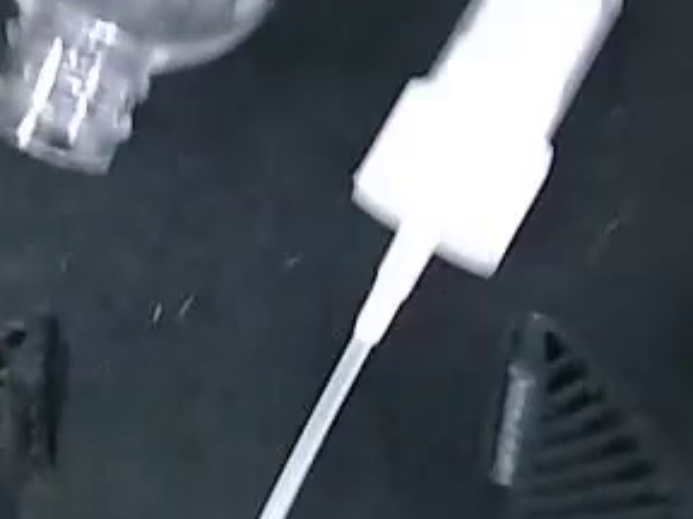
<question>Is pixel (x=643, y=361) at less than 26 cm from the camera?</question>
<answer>yes</answer>
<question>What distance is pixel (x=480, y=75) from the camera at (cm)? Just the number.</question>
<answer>15.8</answer>
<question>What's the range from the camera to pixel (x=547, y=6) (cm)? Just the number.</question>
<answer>15.7</answer>
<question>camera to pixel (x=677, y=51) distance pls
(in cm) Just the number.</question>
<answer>16.8</answer>
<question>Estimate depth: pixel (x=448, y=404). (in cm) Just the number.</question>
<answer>17.9</answer>
